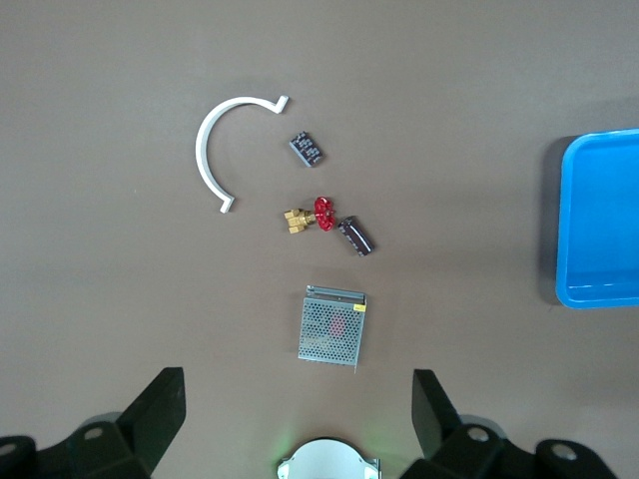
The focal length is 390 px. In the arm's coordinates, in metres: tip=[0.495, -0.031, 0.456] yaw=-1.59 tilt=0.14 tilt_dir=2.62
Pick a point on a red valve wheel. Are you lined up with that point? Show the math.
Red valve wheel: at (324, 212)
Where the gripper would land: (335, 221)
Offset right in the image ≈ -0.014 m
Offset up in the image ≈ 0.021 m
Image right, in the arm's axes = (cos(yaw), sin(yaw)) = (cos(-1.59), sin(-1.59)) = (-0.019, -1.000)
Image up, in the arm's axes = (-sin(yaw), cos(yaw)) = (1.000, -0.019)
Move = offset right * image right + offset up * image up = -0.014 * (-0.019, -1.000) + 0.021 * (1.000, -0.019) = (0.021, 0.014) m
Target = tip + move = (0.495, -0.031) + (0.021, 0.014) = (0.516, -0.017) m
Length of the move = sqrt(0.021^2 + 0.014^2) = 0.025 m
Lined up (within 0.02 m)? 0.025 >= 0.02, so no
